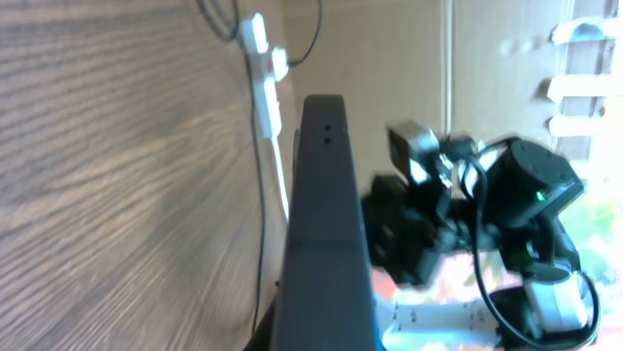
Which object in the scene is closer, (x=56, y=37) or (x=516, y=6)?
(x=56, y=37)

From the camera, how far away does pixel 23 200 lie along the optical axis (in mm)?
182

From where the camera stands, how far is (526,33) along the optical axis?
2.857 ft

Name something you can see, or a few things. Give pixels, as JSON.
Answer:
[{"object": "phone", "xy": [319, 226]}]

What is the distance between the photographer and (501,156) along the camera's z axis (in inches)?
11.77

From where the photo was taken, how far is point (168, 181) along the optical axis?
1.045 ft

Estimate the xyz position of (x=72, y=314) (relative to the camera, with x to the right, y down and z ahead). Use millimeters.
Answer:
(-143, 83, 205)

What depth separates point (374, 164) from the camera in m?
1.05

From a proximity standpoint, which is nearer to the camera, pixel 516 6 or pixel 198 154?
pixel 198 154

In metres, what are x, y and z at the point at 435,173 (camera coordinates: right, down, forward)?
(0.103, -0.001, 0.278)

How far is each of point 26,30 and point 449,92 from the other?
0.94 meters

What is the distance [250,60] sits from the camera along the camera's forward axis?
22.60 inches

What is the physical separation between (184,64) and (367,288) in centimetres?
36.8

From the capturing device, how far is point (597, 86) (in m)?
0.90

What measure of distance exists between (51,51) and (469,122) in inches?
38.70

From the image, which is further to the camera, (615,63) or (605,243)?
(605,243)

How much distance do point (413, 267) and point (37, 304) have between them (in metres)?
0.26

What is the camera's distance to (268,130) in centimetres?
62.7
